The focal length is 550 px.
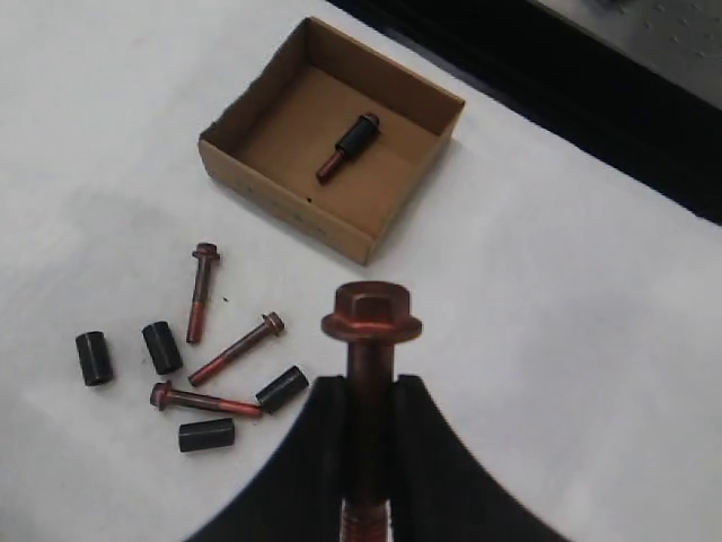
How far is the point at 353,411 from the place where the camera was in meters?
0.090

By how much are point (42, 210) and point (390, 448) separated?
42.5cm

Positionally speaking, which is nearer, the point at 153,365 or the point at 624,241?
the point at 153,365

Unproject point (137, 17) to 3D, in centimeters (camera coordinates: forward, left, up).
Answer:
(48.8, 20.1, 20.1)

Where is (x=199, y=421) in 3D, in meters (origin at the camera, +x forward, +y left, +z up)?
(0.380, 0.114, -0.120)

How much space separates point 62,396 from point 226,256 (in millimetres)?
144

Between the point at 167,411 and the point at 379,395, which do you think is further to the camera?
the point at 167,411

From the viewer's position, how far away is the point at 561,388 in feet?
1.351

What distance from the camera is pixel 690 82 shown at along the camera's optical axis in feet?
1.495

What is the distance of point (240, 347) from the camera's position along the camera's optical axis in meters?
0.391

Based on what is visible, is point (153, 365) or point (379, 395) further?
point (153, 365)

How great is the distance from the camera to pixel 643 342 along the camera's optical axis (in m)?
0.430

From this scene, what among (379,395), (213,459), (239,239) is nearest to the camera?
(379,395)

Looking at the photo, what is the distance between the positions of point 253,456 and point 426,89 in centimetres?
30.1

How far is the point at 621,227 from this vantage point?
0.461m

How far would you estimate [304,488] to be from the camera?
0.070m

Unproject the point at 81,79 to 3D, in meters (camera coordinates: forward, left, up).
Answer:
(0.463, 0.236, 0.138)

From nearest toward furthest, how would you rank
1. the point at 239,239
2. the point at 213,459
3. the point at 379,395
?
the point at 379,395 < the point at 213,459 < the point at 239,239

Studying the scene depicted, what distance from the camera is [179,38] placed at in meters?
0.485

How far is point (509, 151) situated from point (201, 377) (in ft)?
1.009

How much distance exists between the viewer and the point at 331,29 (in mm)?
443

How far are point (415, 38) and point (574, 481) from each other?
1.325 feet

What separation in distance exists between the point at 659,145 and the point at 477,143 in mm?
173
